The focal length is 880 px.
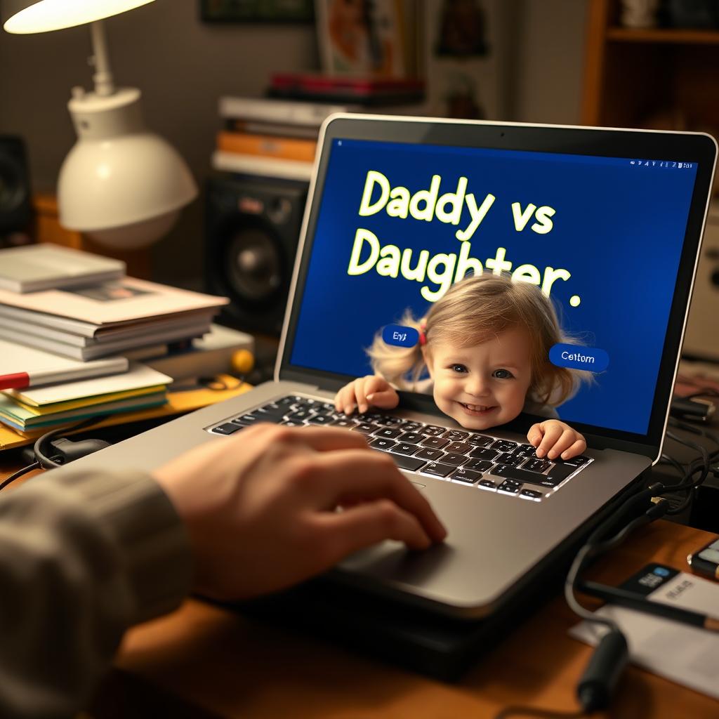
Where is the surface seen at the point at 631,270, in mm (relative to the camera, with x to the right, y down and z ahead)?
(221, -72, 714)

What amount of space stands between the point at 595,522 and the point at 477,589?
0.15 metres

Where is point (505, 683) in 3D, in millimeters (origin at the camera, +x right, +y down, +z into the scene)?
(80, 178, 483)

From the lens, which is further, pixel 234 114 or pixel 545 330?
pixel 234 114

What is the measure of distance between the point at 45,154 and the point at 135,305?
0.79 m

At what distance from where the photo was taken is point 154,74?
1754mm

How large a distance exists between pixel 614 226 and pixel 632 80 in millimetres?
1628

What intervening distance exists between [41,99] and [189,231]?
1.34ft

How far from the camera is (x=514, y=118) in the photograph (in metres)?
2.62

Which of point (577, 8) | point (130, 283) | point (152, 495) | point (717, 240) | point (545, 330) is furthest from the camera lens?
point (577, 8)

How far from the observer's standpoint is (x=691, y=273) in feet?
2.26

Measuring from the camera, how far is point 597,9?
1.98 metres

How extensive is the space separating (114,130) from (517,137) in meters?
0.69

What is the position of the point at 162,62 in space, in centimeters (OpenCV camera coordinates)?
(-39, -59, 176)

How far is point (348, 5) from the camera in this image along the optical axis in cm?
202

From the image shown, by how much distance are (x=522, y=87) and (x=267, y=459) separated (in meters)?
2.31

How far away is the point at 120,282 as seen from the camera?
108cm

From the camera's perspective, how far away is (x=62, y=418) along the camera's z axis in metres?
0.82

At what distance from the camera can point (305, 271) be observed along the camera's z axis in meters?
0.87

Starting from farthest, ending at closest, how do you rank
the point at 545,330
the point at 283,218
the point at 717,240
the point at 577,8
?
the point at 577,8, the point at 717,240, the point at 283,218, the point at 545,330

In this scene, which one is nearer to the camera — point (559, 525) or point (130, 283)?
point (559, 525)

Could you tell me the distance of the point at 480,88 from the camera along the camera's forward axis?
246 cm

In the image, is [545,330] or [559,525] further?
[545,330]
